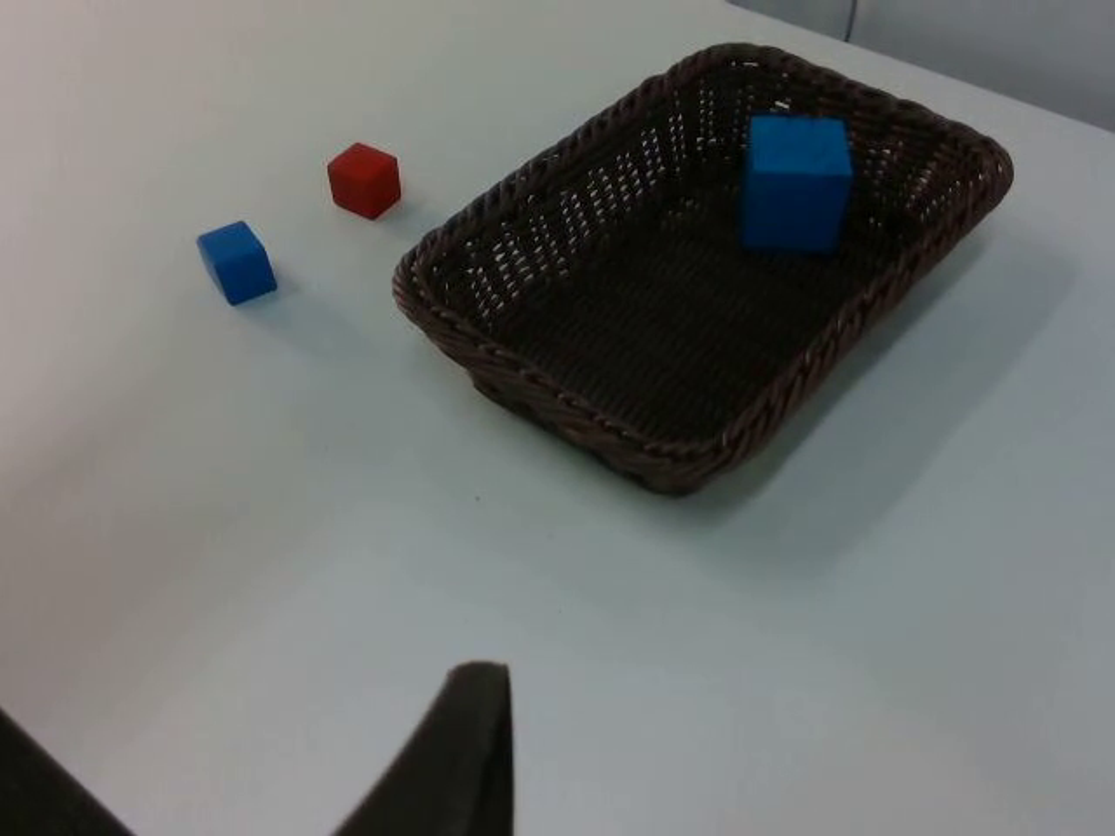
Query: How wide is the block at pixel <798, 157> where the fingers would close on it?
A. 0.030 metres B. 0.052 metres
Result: B. 0.052 metres
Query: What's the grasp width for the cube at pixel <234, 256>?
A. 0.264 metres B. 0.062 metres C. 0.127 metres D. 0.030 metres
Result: D. 0.030 metres
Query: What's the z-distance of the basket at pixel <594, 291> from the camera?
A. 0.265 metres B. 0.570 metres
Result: B. 0.570 metres
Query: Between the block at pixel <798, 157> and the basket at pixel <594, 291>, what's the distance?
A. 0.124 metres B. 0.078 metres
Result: A. 0.124 metres
